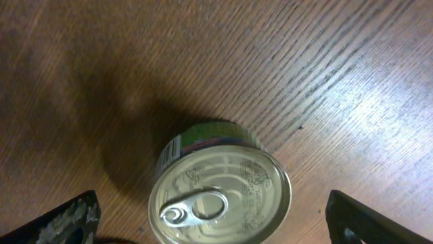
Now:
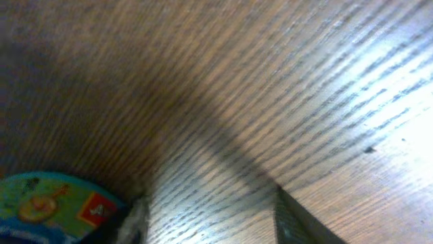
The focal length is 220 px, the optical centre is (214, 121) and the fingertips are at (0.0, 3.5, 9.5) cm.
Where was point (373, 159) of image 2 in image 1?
[303, 133]
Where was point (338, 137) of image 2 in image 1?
[282, 122]
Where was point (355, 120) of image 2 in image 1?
[288, 110]
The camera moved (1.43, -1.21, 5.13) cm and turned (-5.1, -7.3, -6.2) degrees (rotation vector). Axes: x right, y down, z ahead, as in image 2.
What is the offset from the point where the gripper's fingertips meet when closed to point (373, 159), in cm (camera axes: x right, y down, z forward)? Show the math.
Match in image 1: (303, 133)
Lens distortion: small
Corrected for the turn = (303, 133) rotated by (5.1, 7.3, 6.2) degrees = (336, 125)
Shift in x = 336 - 373 = -37 px
Pixels from centre = 336 - 214 = 122 px
Depth = (focal length * move right - pixels from centre * move ahead) / shift = (220 * 1.43 - 122 * 5.13) / (-37) = (314.6 - 625.86) / (-37) = -311.26 / (-37) = 8.4 cm
Right of the camera = (x - centre x) * depth / focal length = (373 - 214) * 8.4 / 220 = 6.1 cm
Down from the camera = (y - centre y) * depth / focal length = (159 - 121) * 8.4 / 220 = 1.5 cm
From the fingertips = (right, down, depth) - fingertips = (6.1, 1.5, 8.4) - (0.0, 3.5, 9.5) = (6.1, -2.0, -1.1) cm
Would closing now pinch that exact spot? no
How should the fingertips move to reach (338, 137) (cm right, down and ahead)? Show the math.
Match in image 1: (282, 122)
Lens distortion: small
Corrected for the turn = (282, 122) rotated by (5.1, 7.3, 6.2) degrees = (315, 111)
Shift in y = 111 - 137 = -26 px
Pixels from centre = 111 - 121 = -10 px
Depth = (focal length * move down - pixels from centre * move ahead) / shift = (220 * (-1.21) - (-10) * 5.13) / (-26) = (-266.2 - (-51.3)) / (-26) = -214.9 / (-26) = 8.3 cm
Right of the camera = (x - centre x) * depth / focal length = (338 - 214) * 8.3 / 220 = 4.7 cm
Down from the camera = (y - centre y) * depth / focal length = (137 - 121) * 8.3 / 220 = 0.6 cm
From the fingertips = (right, down, depth) - fingertips = (4.7, 0.6, 8.3) - (0.0, 3.5, 9.5) = (4.7, -2.9, -1.2) cm
Would closing now pinch that exact spot? no
